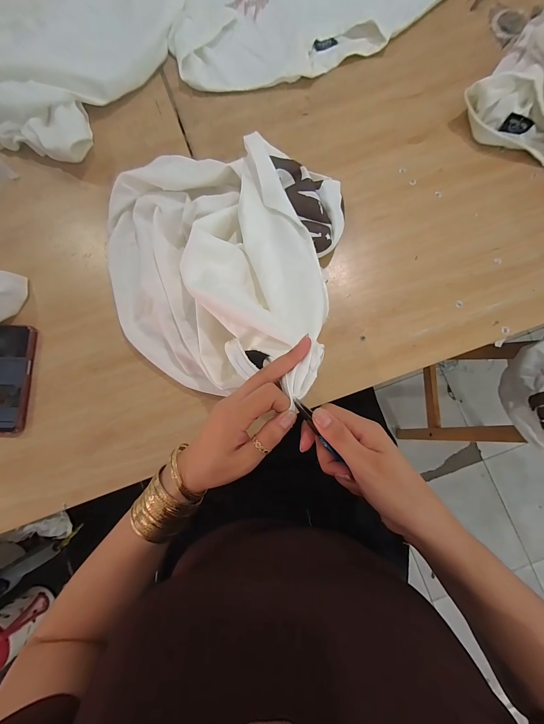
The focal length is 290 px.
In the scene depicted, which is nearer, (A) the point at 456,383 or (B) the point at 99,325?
(B) the point at 99,325

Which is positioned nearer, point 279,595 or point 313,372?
point 313,372

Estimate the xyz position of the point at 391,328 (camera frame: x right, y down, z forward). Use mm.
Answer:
(182, -52, 437)

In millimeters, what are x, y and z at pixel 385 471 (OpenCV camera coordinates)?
(83, 80, 213)

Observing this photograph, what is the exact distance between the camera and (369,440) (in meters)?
0.229

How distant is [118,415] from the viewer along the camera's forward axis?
43.6 cm

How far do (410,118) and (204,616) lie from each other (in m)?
0.740

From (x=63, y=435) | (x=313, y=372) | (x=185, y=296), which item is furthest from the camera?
(x=63, y=435)

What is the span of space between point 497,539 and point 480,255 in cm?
119.4

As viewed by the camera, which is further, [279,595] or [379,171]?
[379,171]

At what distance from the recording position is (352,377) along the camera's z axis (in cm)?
42.7

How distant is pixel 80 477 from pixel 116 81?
0.650m

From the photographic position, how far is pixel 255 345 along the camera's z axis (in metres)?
0.329

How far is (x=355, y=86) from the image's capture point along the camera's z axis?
484 millimetres

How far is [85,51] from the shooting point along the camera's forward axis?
1.509 feet

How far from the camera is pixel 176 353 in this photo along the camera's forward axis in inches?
15.59

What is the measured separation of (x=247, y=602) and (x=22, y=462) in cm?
38.7

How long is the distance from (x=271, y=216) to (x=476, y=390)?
1183 mm

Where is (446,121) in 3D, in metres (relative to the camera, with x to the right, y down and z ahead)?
(0.290, -0.402, 0.471)

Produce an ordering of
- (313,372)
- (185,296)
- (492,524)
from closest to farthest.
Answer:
(313,372), (185,296), (492,524)

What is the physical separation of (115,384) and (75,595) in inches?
10.20

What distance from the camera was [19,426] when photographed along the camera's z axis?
0.433m

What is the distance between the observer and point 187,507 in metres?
0.275
